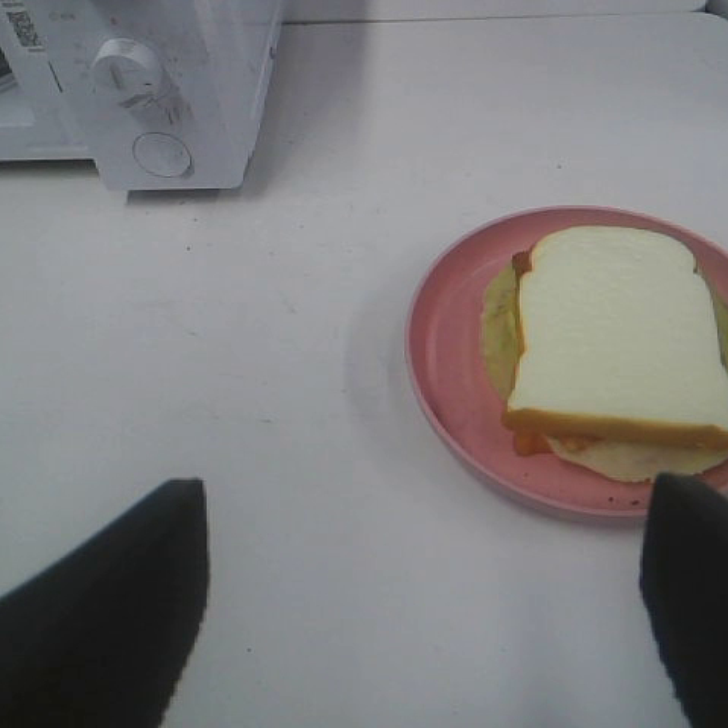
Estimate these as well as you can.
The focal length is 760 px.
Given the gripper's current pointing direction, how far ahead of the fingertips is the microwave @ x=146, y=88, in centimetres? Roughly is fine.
36

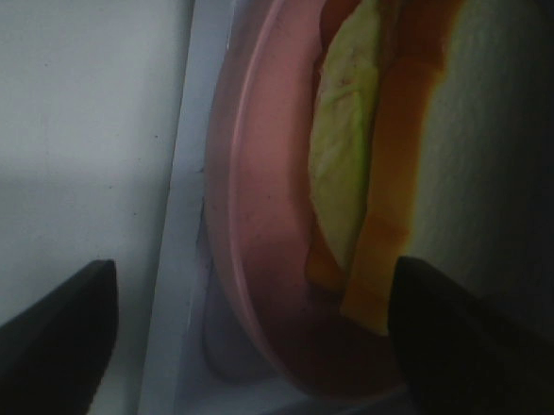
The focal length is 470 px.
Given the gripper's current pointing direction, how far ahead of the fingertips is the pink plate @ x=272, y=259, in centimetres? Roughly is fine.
7

